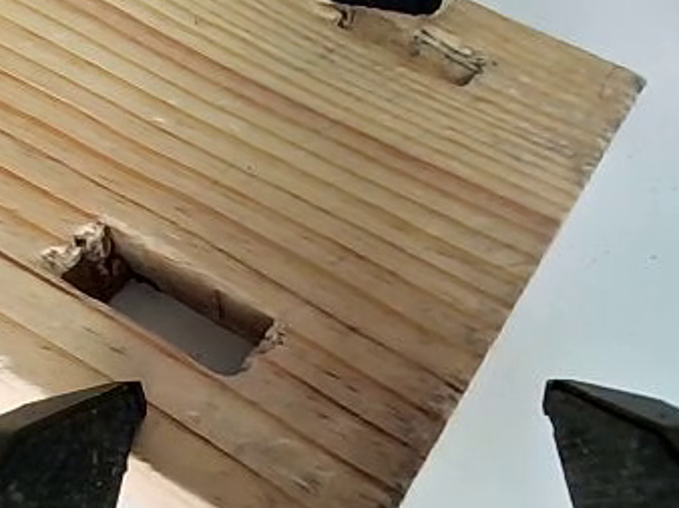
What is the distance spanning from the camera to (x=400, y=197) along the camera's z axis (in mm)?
129

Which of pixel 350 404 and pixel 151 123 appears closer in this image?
pixel 350 404

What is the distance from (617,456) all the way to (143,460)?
2.68 inches

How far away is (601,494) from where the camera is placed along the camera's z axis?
79mm

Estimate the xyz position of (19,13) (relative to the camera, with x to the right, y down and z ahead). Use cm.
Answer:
(-7.6, -5.6, 15.4)

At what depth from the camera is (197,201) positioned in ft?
0.409

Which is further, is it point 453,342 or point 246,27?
point 246,27

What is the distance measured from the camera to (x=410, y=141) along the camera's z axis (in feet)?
0.459

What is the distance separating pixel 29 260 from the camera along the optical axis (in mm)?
112

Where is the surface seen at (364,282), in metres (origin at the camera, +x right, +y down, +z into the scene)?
(0.005, 0.005, 0.115)

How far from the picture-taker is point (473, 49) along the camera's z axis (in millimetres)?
163

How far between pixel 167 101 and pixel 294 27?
0.043 m

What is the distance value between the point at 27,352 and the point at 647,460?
0.095 meters

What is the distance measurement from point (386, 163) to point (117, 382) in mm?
73

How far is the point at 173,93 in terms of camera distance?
14.3cm

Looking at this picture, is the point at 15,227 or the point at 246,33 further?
the point at 246,33

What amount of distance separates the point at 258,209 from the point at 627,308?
92 mm

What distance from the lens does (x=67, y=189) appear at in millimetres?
122

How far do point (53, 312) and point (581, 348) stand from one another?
0.112m

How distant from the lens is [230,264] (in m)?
0.116

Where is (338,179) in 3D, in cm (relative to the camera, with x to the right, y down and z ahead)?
(0.0, -1.5, 13.1)
